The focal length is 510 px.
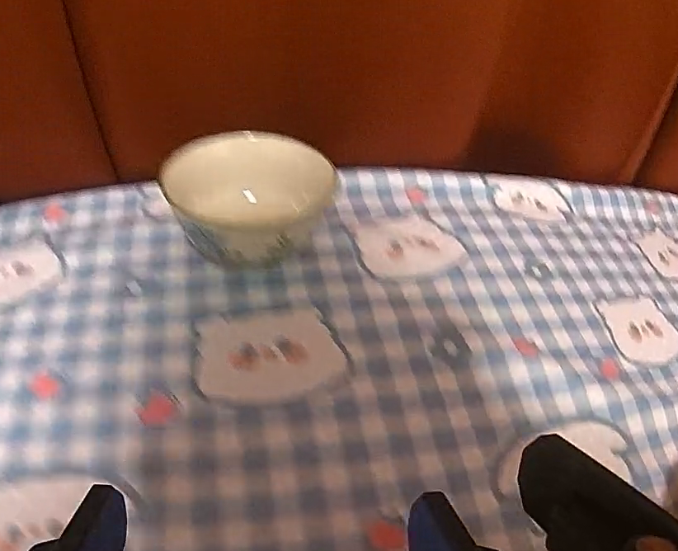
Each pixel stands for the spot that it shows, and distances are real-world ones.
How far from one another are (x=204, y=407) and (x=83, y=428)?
77 mm

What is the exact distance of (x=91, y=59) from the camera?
350 mm

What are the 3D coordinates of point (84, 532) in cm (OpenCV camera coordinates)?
(-5.2, 5.2, 8.5)

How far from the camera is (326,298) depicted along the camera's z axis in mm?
372

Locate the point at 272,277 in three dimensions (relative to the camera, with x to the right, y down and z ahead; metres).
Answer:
(-0.050, 0.001, 0.380)

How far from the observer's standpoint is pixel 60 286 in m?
0.347

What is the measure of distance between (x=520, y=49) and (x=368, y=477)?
0.400 meters

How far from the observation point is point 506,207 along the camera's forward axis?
19.80 inches

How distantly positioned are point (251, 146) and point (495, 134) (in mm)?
261

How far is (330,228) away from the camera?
1.423 feet

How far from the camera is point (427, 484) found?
274 millimetres

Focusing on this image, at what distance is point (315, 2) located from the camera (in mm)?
368

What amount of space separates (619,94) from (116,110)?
506 millimetres

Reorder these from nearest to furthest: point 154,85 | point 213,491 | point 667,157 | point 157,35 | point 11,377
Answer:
point 213,491
point 11,377
point 157,35
point 154,85
point 667,157

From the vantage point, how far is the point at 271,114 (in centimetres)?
43.9

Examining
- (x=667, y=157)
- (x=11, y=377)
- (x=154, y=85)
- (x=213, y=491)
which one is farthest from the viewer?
(x=667, y=157)

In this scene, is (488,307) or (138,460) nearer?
(138,460)

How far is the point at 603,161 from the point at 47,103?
0.581m

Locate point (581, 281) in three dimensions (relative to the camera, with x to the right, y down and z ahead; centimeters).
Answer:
(22.6, -0.2, 43.6)

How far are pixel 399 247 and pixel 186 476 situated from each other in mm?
255

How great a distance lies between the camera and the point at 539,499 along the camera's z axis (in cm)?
9.5

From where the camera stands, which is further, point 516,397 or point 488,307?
point 488,307

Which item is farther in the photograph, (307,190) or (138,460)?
(307,190)
